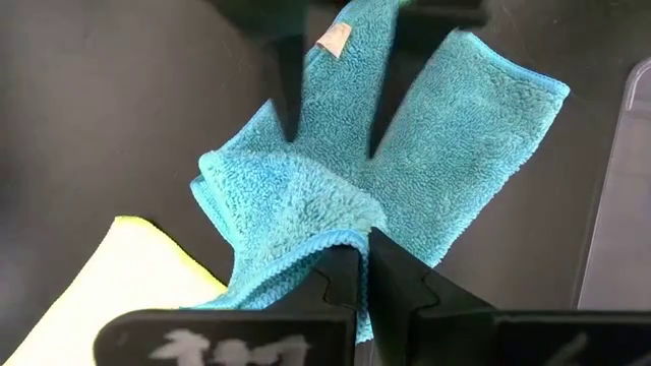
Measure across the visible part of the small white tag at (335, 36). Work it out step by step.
Real size ≈ 2.0 cm
Edges: (327, 49), (346, 23)
Apparent size = √((346 - 327)² + (49 - 23)²) = 32 px
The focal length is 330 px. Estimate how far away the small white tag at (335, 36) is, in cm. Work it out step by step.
Distance from the camera = focal length · real size / apparent size = 330 · 2.0 / 32 = 20.6 cm
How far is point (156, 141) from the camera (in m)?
0.225
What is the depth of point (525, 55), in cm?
20.4
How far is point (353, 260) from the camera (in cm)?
8.0
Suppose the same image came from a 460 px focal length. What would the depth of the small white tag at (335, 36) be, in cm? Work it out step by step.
Distance from the camera = focal length · real size / apparent size = 460 · 2.0 / 32 = 28.8 cm
